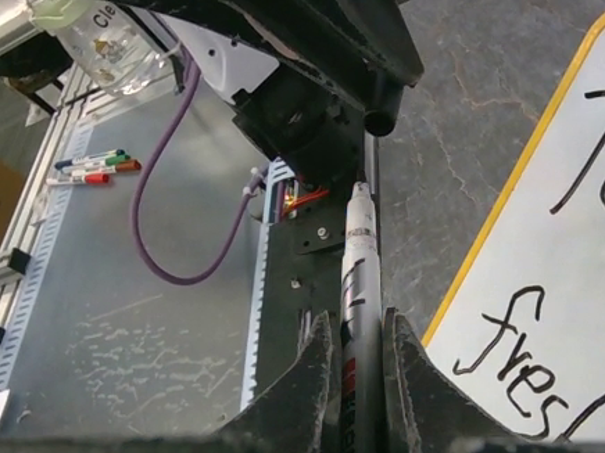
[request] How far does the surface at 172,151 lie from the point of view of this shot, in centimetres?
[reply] Depth: 79.8 cm.
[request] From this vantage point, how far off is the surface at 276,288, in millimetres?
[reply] It's roughly 561 mm from the lens.
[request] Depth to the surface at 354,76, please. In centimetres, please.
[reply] It's 19.7 cm away.
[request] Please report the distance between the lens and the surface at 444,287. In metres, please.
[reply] It's roughly 0.468 m from the lens.
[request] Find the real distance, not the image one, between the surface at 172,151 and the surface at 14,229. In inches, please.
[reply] About 11.2 in apart.
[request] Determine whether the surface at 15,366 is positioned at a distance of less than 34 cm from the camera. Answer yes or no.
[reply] No
